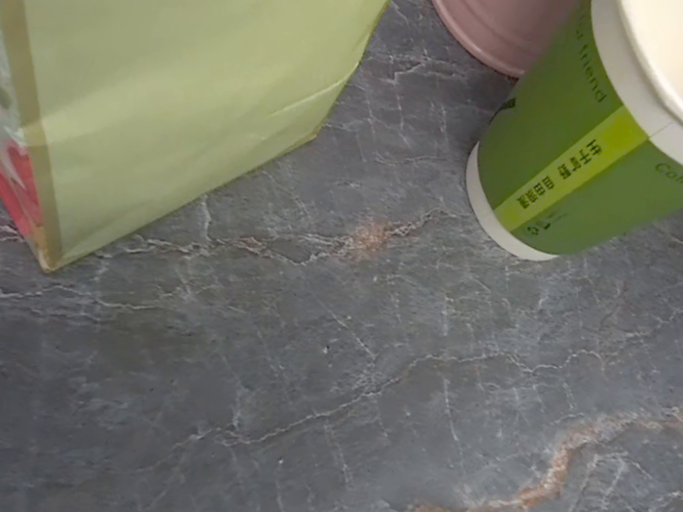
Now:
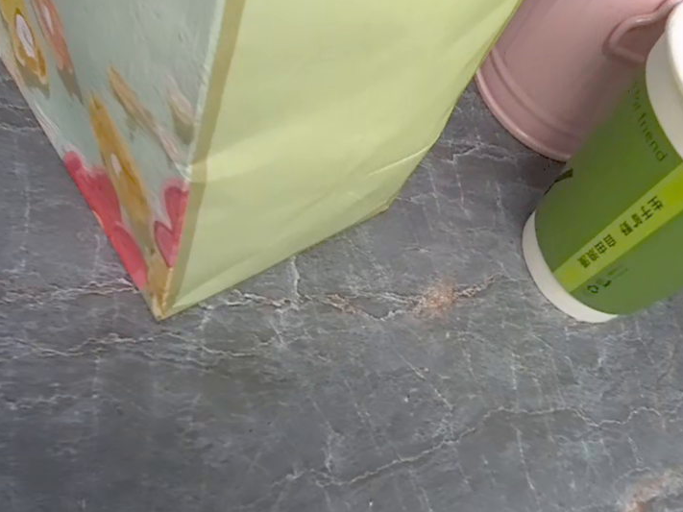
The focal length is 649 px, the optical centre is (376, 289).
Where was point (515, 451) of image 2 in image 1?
[440, 400]
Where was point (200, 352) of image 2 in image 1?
[95, 305]
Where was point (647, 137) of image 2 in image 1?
[588, 73]
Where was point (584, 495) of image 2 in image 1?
[511, 443]
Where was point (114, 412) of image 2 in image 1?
out of view
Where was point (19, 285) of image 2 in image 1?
out of view
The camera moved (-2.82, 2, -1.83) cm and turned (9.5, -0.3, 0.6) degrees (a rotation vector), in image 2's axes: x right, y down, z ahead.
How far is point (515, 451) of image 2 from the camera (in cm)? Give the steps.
In image 1: (440, 400)
Lens distortion: small, but non-square pixels can throw off triangulation
Estimated depth ≈ 25.5 cm
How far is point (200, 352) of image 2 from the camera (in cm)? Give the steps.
In image 1: (95, 305)
Lens distortion: small
Without the rotation = (95, 305) rotated by (-9.5, 0.3, -0.6) degrees = (95, 417)
Disparity in x = 95 - 200 = -105 px
Pixels from centre = 95 - 376 = -281 px
Depth = (focal length * move right - pixels from centre * move ahead) / disparity = (649 * (-2.82) - (-281) * (-1.83)) / (-105) = (-1830.18 - 514.23) / (-105) = -2344.41 / (-105) = 22.3 cm
